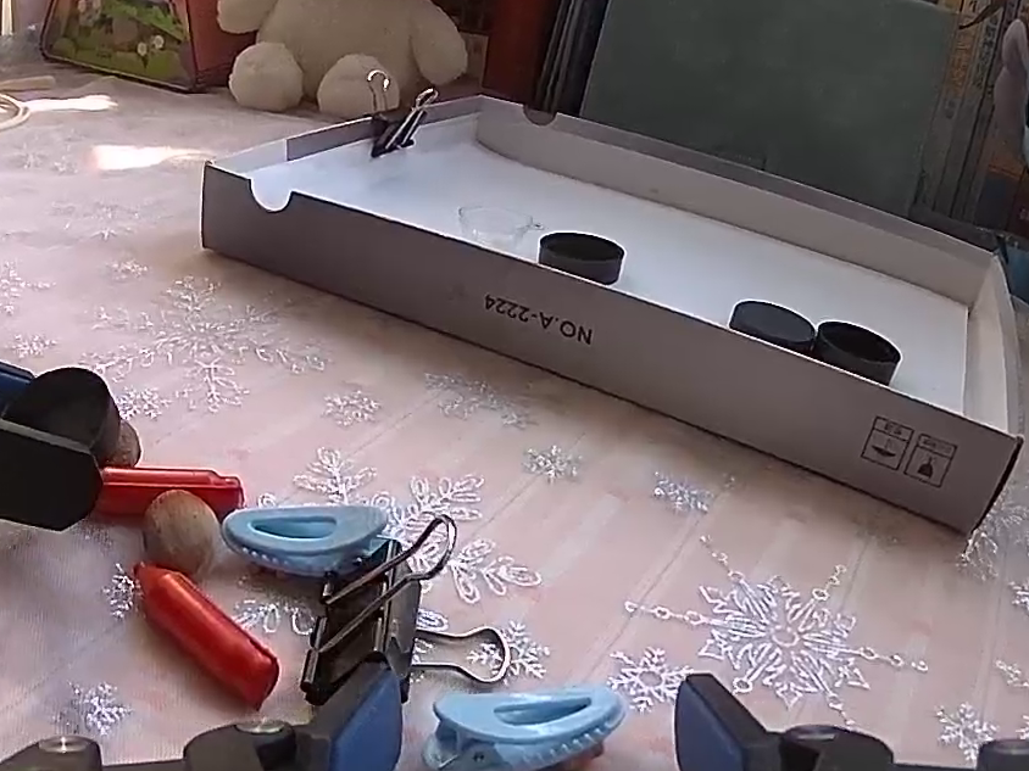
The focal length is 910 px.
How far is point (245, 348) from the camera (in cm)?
27.7
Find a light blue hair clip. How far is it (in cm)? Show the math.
Position in the image: (528, 728)
Opposite edges: (427, 742), (615, 731)
Span in pixels = sqrt((615 - 427)**2 + (742 - 731)**2) = 188 px
Physical span ~ 3.5 cm
Distance = focal length * physical span / span in pixels = 910 * 3.5 / 188 = 16.9 cm
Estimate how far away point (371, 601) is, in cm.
17.9
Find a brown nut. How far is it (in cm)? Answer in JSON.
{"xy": [181, 530], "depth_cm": 18.5}
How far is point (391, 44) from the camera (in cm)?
53.4
